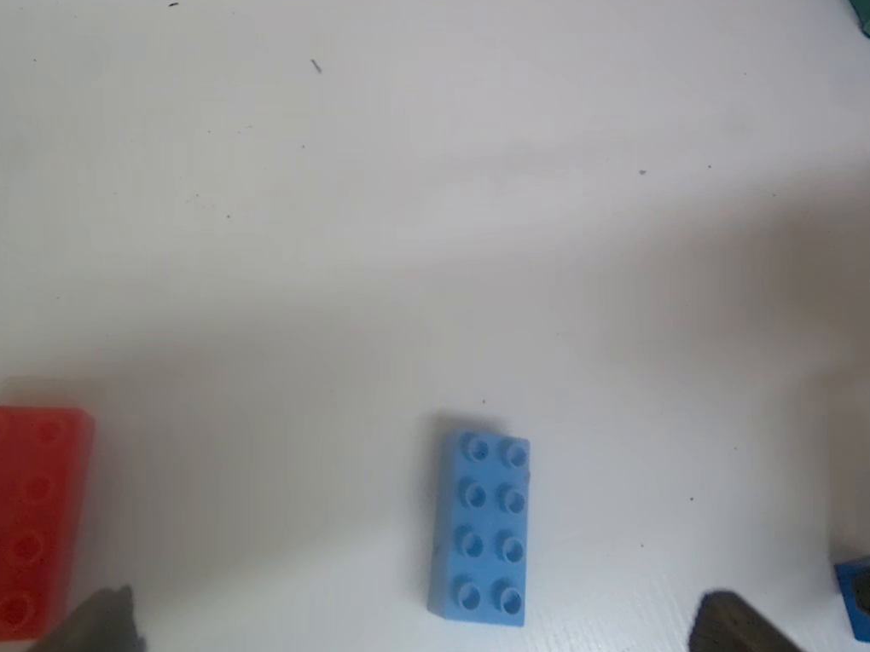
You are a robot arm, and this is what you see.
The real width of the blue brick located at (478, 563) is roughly 0.035 metres.
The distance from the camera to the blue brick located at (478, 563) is 0.209 metres.
